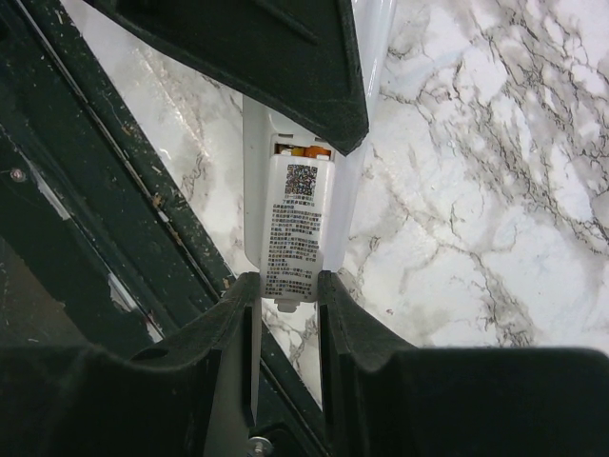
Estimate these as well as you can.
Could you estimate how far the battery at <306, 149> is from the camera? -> approx. 5.3 in
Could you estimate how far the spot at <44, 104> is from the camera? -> approx. 11.5 in
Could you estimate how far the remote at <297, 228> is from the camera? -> approx. 5.4 in
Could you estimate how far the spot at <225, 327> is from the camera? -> approx. 3.5 in
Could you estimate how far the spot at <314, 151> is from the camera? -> approx. 5.3 in
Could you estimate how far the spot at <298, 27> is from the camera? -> approx. 4.0 in
